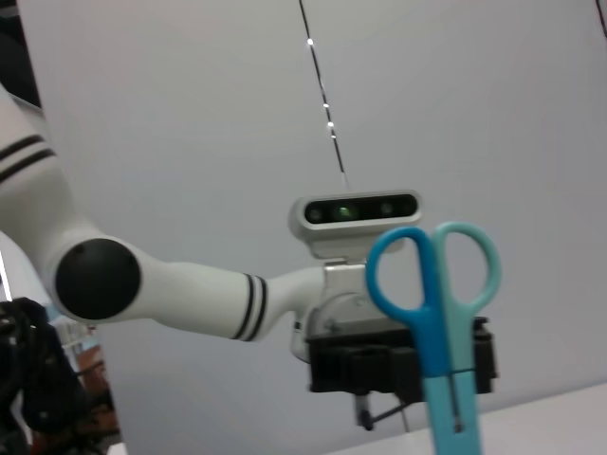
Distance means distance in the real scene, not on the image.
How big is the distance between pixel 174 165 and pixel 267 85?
0.174 meters

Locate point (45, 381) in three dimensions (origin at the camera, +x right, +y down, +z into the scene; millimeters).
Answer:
(-1436, 832, 3158)

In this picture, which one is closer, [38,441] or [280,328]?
[280,328]

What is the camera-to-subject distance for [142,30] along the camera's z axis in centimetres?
81.5

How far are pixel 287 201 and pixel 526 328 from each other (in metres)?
0.378

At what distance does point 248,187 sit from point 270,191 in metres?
0.031

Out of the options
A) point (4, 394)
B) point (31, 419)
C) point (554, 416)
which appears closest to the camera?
point (554, 416)

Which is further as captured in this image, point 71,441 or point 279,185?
point 71,441

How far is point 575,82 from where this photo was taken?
2.650 ft

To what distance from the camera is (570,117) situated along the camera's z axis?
0.808 metres

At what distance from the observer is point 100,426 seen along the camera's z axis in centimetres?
355.8

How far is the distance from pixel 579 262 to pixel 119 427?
68.3cm

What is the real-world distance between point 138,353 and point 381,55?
1.787 ft

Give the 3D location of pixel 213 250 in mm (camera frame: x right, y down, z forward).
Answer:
(-135, 31, 809)

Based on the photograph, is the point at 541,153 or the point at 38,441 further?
the point at 38,441

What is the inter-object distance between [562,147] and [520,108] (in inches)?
3.15

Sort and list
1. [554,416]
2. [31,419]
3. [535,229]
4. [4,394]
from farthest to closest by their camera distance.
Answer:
[31,419]
[4,394]
[535,229]
[554,416]

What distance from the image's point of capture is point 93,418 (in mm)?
3535

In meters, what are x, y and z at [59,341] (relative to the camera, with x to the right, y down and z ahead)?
(-1.386, 0.625, 3.206)

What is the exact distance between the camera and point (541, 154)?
80.9 cm

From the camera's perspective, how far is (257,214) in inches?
31.87

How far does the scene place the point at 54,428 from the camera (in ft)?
10.439

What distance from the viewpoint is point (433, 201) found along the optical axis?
812 millimetres
